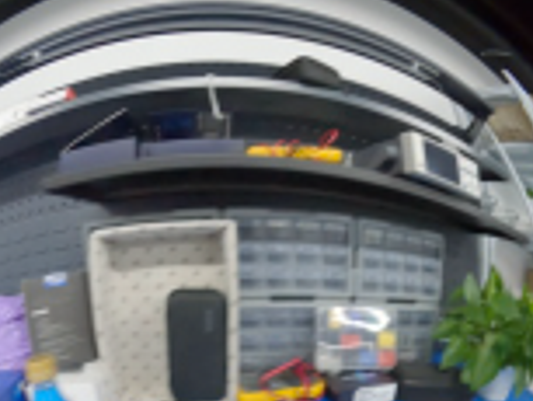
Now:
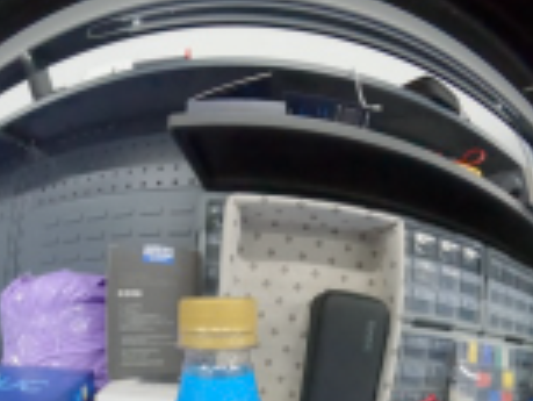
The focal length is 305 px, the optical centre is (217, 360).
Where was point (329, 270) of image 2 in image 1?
[183, 268]
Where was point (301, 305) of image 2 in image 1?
[163, 299]
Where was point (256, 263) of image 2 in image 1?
[126, 273]
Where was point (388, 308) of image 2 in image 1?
[224, 297]
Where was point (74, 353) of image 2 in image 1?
[13, 358]
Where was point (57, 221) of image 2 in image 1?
out of view
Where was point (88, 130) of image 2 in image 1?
[6, 163]
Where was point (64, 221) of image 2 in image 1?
out of view
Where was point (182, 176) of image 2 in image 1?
hidden
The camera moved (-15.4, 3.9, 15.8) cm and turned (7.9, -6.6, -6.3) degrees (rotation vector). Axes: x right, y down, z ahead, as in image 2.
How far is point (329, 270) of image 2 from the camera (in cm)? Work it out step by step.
In image 1: (183, 268)
Lens distortion: too large to triangulate
Depth by eye ≈ 43.0 cm
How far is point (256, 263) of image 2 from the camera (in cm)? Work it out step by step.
In image 1: (126, 273)
Lens distortion: too large to triangulate
Depth by eye ≈ 43.9 cm
